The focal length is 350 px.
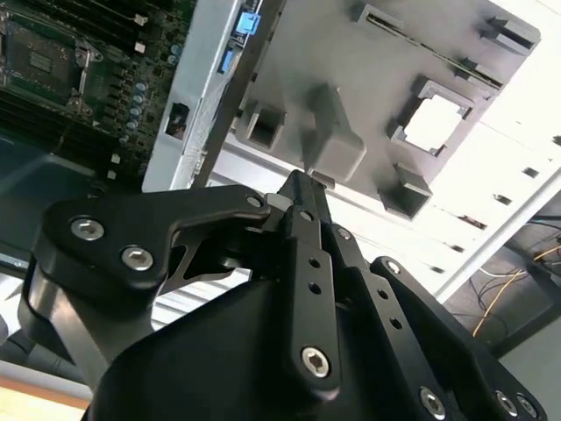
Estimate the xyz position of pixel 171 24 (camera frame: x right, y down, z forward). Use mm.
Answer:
(-94, -161, 299)

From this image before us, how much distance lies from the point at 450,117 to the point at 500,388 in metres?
0.301

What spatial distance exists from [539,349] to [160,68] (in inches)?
81.68

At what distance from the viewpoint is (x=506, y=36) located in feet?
0.937

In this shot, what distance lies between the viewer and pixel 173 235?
0.277ft

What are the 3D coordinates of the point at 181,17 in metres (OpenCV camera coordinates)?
(-0.084, -0.165, 0.296)

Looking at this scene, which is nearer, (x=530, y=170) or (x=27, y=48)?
(x=27, y=48)

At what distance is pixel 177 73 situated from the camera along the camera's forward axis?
17.4cm

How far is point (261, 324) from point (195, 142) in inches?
6.98

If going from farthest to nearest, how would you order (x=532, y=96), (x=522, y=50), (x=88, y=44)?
(x=532, y=96) > (x=88, y=44) > (x=522, y=50)

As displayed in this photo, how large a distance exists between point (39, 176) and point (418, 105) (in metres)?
0.377

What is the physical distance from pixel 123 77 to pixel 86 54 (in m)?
0.035

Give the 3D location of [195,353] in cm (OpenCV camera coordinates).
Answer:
(-1.5, 2.6, 6.2)

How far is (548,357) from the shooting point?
63.23 inches

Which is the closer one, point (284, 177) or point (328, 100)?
point (328, 100)

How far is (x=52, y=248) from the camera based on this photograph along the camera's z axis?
0.066m

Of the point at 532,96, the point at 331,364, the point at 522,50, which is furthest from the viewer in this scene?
the point at 532,96

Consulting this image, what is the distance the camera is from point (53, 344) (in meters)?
0.080

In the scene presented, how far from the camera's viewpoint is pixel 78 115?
1.132ft

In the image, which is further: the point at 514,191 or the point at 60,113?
the point at 514,191

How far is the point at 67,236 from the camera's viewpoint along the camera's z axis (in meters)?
0.069

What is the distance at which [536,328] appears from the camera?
5.517 ft

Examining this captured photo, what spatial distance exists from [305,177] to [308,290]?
8.8 centimetres
